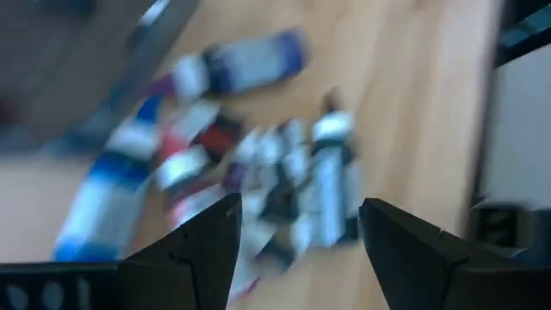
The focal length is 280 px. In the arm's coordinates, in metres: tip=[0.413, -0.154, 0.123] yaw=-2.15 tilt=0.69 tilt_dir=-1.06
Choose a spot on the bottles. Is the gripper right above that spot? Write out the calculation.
Bottles: pixel (259, 164)
Spot straight below the gripper: (241, 216)
Gap right in the image: about 0.009 m
Gap up in the image: about 0.037 m
Image right, in the arm's axes = (cos(yaw), sin(yaw)) = (cos(-2.15), sin(-2.15)) = (-0.547, -0.837)
Image up, in the arm's axes = (-sin(yaw), cos(yaw)) = (0.837, -0.547)
Move = gap right * image right + gap up * image up = 0.009 * (-0.547, -0.837) + 0.037 * (0.837, -0.547) = (0.026, -0.028) m
Target = tip + move = (0.413, -0.154) + (0.026, -0.028) = (0.439, -0.182) m
Length of the move = sqrt(0.026^2 + (-0.028)^2) = 0.038 m
Lined up (within 0.02 m)? 0.038 >= 0.02, so no
